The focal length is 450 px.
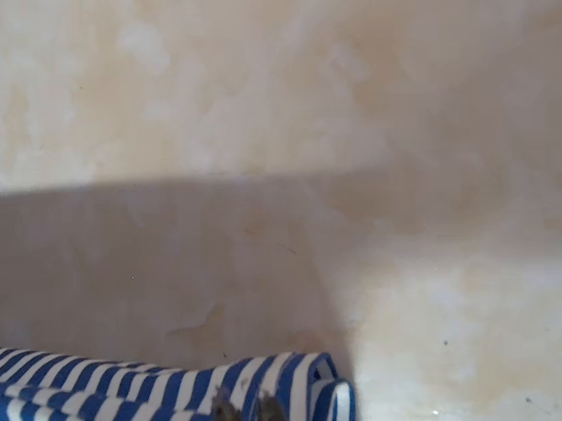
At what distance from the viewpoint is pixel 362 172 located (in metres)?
0.157

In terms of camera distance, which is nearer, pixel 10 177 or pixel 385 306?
pixel 385 306

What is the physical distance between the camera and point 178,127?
0.568 feet

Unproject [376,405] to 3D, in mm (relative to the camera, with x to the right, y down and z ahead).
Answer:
(32, 62, 164)

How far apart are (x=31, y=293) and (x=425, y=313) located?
16.6cm

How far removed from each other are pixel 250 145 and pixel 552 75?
9.9 centimetres

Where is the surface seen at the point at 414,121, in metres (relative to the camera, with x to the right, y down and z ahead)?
(0.044, -0.028, 0.151)

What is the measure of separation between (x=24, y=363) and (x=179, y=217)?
9.0 centimetres

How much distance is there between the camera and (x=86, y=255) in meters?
0.190

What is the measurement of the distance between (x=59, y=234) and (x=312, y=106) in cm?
12.2

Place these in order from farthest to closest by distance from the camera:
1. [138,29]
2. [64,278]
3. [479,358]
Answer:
[64,278] > [138,29] > [479,358]

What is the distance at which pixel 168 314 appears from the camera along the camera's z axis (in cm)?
18.2

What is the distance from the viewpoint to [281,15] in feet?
0.520

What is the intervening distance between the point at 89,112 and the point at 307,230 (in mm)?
103

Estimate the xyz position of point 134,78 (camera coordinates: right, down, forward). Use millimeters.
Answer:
(-60, -51, 176)

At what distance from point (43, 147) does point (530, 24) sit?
0.626 ft

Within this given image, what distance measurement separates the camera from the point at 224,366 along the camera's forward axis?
177 millimetres

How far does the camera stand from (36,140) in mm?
192

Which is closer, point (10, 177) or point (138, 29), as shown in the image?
point (138, 29)

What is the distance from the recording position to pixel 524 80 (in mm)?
142

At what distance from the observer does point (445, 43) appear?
146 millimetres

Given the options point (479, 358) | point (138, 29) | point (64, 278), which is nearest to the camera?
point (479, 358)

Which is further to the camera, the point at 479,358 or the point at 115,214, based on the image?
the point at 115,214
